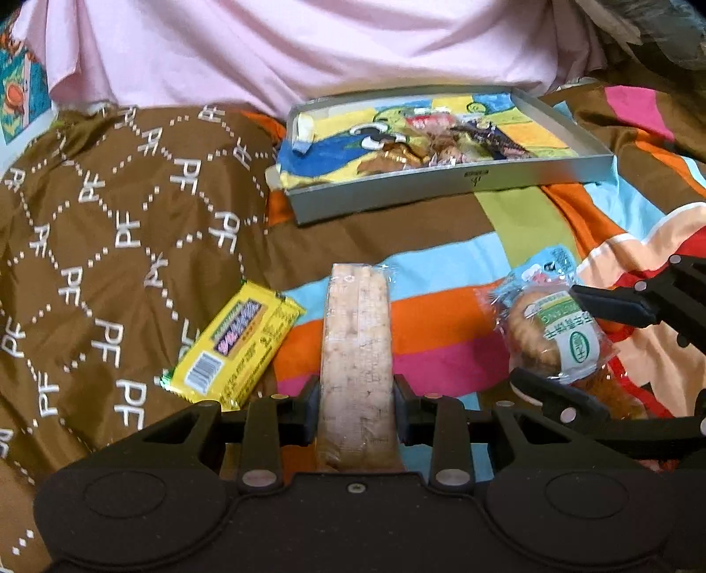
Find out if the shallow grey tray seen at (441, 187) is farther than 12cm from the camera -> Yep
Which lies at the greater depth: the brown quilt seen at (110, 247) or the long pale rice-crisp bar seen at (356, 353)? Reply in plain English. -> Between the brown quilt seen at (110, 247) and the long pale rice-crisp bar seen at (356, 353), the one lying at greater depth is the brown quilt.
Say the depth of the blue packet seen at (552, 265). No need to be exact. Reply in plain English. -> The blue packet seen at (552, 265) appears at a camera distance of 23cm.
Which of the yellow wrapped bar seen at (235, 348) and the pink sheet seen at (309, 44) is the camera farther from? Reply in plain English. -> Of the yellow wrapped bar seen at (235, 348) and the pink sheet seen at (309, 44), the one farther from the camera is the pink sheet.
